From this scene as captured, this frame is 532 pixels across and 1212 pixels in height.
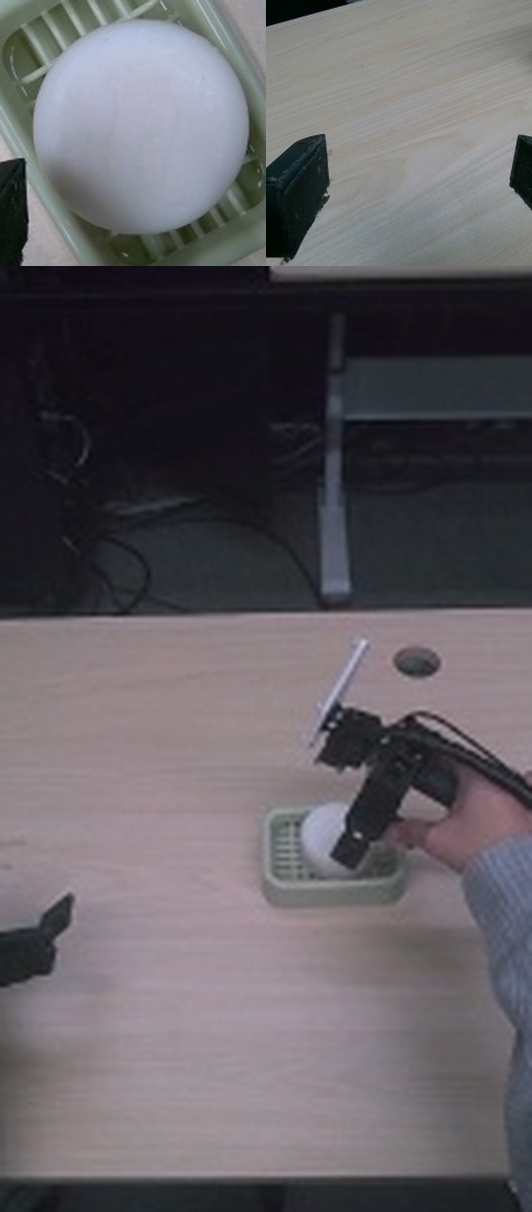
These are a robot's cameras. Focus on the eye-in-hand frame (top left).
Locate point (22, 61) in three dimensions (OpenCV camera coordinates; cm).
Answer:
(-4.3, -2.8, 14.3)

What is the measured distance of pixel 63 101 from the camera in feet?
0.346

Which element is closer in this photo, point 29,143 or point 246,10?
point 29,143

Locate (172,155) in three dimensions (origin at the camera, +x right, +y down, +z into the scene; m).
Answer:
(0.011, 0.007, 0.105)

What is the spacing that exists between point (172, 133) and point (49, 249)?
90mm

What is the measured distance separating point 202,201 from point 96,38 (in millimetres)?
56

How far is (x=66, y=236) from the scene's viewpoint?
127 mm

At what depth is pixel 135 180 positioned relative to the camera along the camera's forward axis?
0.105 metres

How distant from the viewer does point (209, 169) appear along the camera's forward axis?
0.346ft

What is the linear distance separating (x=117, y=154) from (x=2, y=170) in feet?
0.108

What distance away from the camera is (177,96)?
10.5 cm

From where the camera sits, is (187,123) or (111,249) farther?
(111,249)

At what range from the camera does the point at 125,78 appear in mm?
104

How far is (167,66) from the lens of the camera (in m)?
0.104

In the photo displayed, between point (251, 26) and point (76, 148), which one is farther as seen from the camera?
point (251, 26)

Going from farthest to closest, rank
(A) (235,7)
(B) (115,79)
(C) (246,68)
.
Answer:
(A) (235,7)
(C) (246,68)
(B) (115,79)

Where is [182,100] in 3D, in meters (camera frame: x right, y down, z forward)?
(0.014, -0.009, 0.105)

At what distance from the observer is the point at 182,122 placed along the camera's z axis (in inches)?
4.12

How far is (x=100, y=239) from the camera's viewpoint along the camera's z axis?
0.133 m

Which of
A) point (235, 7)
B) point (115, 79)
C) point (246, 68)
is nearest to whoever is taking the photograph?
point (115, 79)

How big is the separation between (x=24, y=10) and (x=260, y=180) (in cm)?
10.8

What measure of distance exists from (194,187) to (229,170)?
0.038 feet

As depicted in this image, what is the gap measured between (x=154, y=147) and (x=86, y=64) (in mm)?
30
